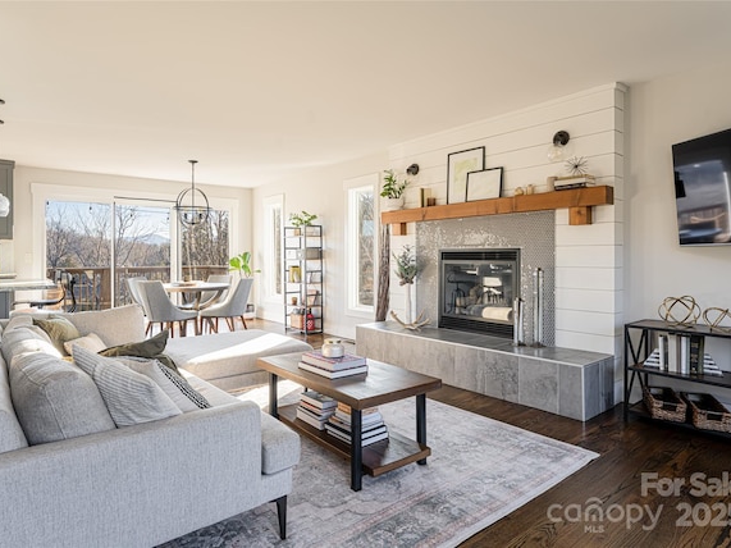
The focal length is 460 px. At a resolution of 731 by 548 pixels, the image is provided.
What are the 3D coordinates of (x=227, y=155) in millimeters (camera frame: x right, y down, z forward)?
(-1777, -1520, 5938)

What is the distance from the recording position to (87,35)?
2.71 m

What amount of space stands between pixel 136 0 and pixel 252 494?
7.96 ft

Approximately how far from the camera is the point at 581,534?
1961 mm

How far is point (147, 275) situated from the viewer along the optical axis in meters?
7.63

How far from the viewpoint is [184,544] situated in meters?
1.84

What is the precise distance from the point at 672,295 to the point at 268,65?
334 cm

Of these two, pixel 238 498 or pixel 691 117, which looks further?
pixel 691 117

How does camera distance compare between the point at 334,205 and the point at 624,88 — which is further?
the point at 334,205

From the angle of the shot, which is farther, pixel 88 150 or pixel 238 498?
pixel 88 150

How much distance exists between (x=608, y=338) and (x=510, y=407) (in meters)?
0.92

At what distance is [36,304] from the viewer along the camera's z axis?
5.06m

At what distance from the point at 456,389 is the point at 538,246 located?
4.67ft

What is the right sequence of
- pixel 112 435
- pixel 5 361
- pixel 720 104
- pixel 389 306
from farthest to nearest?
pixel 389 306, pixel 720 104, pixel 5 361, pixel 112 435

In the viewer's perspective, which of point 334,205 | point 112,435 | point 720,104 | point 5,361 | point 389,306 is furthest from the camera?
point 334,205

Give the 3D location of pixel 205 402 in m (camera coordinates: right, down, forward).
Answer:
(-0.65, 0.52, 1.87)

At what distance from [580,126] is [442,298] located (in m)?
2.06

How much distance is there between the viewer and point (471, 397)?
12.4ft

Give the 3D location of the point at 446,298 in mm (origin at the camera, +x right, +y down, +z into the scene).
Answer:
(842, 262, 4840)

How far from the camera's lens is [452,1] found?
2.39m

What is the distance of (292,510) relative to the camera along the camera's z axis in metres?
2.11

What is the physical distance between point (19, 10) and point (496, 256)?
3.79 meters

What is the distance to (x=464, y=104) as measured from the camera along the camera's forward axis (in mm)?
3945
